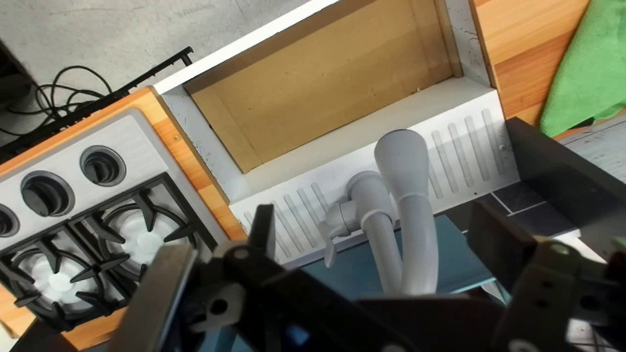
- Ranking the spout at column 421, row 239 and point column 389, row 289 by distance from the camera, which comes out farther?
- Point column 389, row 289
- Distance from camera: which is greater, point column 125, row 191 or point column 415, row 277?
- Point column 125, row 191
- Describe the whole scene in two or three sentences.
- A toy-like kitchen setup is seen from above, with a stove with black grates and knobs on the left and a grey faucet in front of a white sink basin with a brown bottom in the middle. Wood-patterned surfaces lie on either side of the basin, and a green cloth rests at the upper right. Dark gripper parts fill the bottom of the view, and some black cables lie on the grey floor at the upper left.
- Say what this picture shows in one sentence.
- The picture shows a robot gripper's view of a small kitchen setup with a stove, a grey faucet and a white sink basin.
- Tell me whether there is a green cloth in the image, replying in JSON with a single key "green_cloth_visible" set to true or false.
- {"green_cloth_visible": true}
